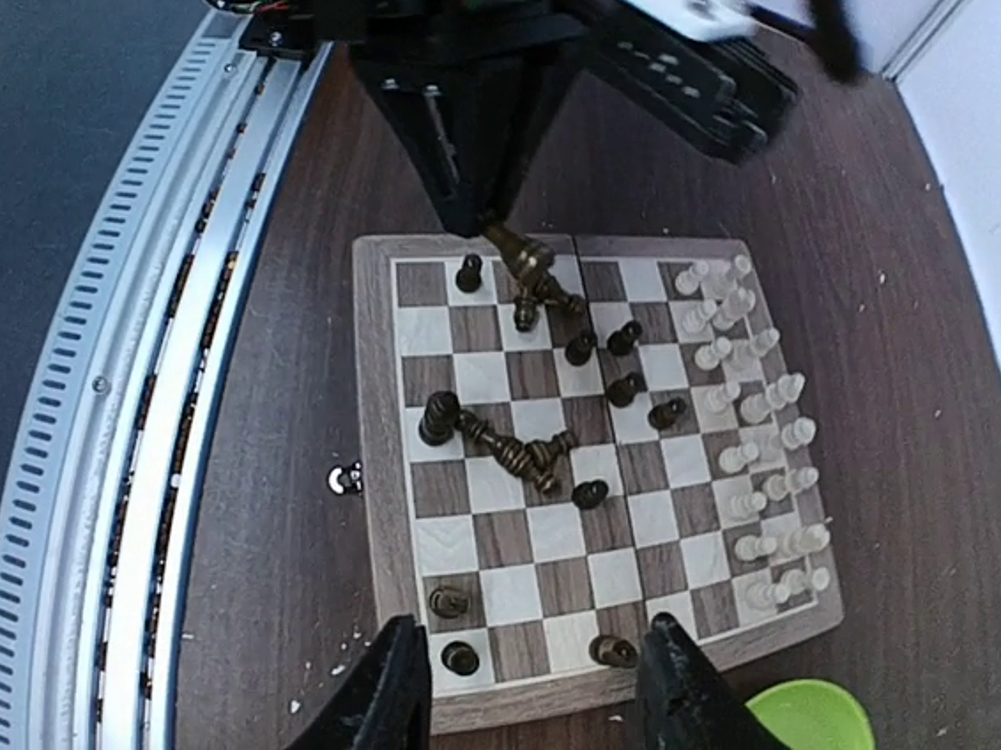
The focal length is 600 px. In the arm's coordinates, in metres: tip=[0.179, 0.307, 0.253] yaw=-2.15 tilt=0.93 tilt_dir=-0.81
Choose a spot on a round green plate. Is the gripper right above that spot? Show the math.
Round green plate: at (807, 713)
Spot straight below the gripper: (408, 620)
Error right in the image ≈ 0.251 m
Error up in the image ≈ -0.083 m
Image right, in the arm's axes = (cos(yaw), sin(yaw)) = (cos(-2.15), sin(-2.15)) = (-0.547, -0.837)
Image up, in the arm's axes = (-sin(yaw), cos(yaw)) = (0.837, -0.547)
Move = error right * image right + error up * image up = 0.251 * (-0.547, -0.837) + (-0.083) * (0.837, -0.547) = (-0.207, -0.165) m
Target = tip + move = (0.179, 0.307) + (-0.207, -0.165) = (-0.028, 0.142) m
Length of the move = sqrt((-0.207)^2 + (-0.165)^2) = 0.265 m
Lined up (within 0.02 m)? 0.265 >= 0.02, so no
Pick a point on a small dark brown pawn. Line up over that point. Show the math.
Small dark brown pawn: at (469, 276)
Spot straight below the gripper: (408, 620)
Error right in the image ≈ 0.024 m
Error up in the image ≈ 0.194 m
Image right, in the arm's axes = (cos(yaw), sin(yaw)) = (cos(-2.15), sin(-2.15)) = (-0.547, -0.837)
Image up, in the arm's axes = (-sin(yaw), cos(yaw)) = (0.837, -0.547)
Move = error right * image right + error up * image up = 0.024 * (-0.547, -0.837) + 0.194 * (0.837, -0.547) = (0.149, -0.126) m
Target = tip + move = (0.179, 0.307) + (0.149, -0.126) = (0.328, 0.181) m
Length of the move = sqrt(0.149^2 + (-0.126)^2) = 0.195 m
Lined up to begin with (within 0.02 m)? 0.195 >= 0.02, so no
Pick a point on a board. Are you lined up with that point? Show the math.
Board: at (556, 573)
Spot straight below the gripper: (408, 620)
Error right in the image ≈ 0.075 m
Error up in the image ≈ 0.025 m
Image right, in the arm's axes = (cos(yaw), sin(yaw)) = (cos(-2.15), sin(-2.15)) = (-0.547, -0.837)
Image up, in the arm's axes = (-sin(yaw), cos(yaw)) = (0.837, -0.547)
Move = error right * image right + error up * image up = 0.075 * (-0.547, -0.837) + 0.025 * (0.837, -0.547) = (-0.020, -0.076) m
Target = tip + move = (0.179, 0.307) + (-0.020, -0.076) = (0.159, 0.231) m
Length of the move = sqrt((-0.020)^2 + (-0.076)^2) = 0.079 m
Lined up (within 0.02 m)? 0.079 >= 0.02, so no
